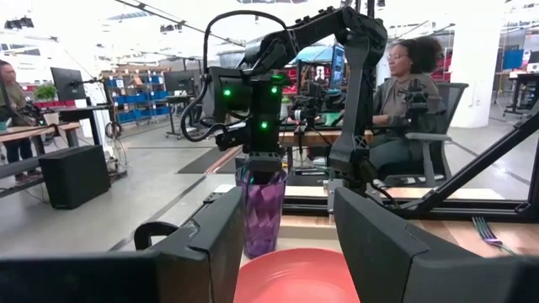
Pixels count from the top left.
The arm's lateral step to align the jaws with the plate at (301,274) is 1.5 inches to the right.
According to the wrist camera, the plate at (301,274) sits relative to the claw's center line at 10.7 inches down.
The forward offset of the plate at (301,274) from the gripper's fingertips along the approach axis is 9.6 inches.
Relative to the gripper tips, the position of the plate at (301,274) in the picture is lower.
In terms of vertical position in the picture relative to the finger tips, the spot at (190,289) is further down.
